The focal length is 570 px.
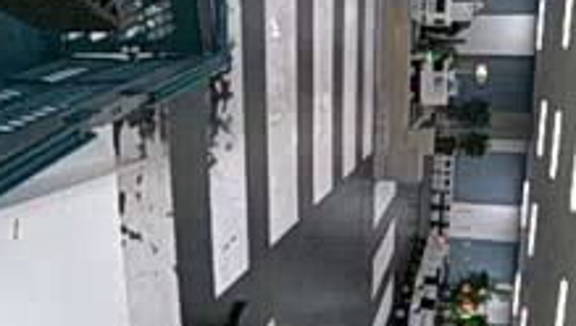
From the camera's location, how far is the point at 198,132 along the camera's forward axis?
2.427m

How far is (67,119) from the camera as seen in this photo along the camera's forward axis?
31.8 cm

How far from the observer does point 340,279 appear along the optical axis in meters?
5.249

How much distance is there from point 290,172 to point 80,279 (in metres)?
3.090

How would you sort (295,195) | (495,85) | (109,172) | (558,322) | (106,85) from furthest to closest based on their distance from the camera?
1. (495,85)
2. (558,322)
3. (295,195)
4. (109,172)
5. (106,85)

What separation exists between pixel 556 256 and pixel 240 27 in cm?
796.9

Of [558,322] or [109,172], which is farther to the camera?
[558,322]

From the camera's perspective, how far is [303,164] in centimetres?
388.1

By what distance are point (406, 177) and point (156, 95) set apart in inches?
256.57

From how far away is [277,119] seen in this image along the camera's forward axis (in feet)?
10.957

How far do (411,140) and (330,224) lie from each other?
3546 mm

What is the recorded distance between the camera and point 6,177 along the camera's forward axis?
10.26 inches

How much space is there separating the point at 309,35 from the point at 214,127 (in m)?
1.547

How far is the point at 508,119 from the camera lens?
1347.4 cm

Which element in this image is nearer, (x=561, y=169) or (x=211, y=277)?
(x=211, y=277)

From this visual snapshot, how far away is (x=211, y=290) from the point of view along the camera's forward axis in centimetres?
259.5

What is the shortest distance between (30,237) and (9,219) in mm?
29

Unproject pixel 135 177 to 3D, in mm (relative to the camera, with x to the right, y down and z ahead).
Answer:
(-513, 52, 1989)

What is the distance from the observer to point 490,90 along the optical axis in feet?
44.390

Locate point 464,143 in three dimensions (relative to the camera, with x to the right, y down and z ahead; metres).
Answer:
(4.286, -0.472, 13.590)

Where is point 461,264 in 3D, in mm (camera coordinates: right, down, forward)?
(4480, 2617, 14272)

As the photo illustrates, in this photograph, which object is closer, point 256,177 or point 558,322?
point 256,177

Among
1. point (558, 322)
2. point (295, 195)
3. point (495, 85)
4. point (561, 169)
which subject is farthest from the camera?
point (495, 85)
